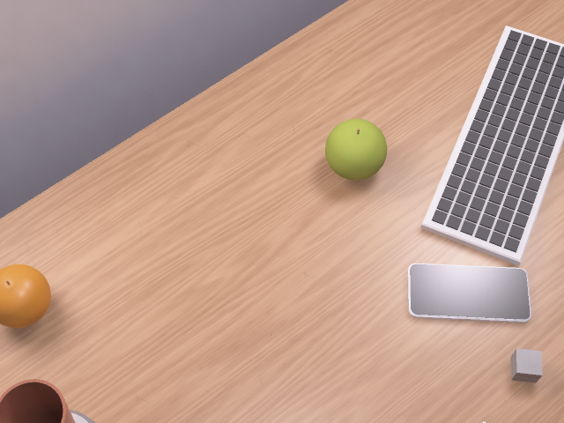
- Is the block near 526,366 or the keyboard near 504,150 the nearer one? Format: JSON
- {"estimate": "block"}
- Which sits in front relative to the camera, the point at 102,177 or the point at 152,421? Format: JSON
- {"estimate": "point at 152,421"}
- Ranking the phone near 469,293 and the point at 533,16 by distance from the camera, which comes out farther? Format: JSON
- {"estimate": "point at 533,16"}
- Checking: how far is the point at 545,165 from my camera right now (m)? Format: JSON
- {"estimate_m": 1.104}
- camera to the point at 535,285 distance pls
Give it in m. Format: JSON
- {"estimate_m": 1.041}
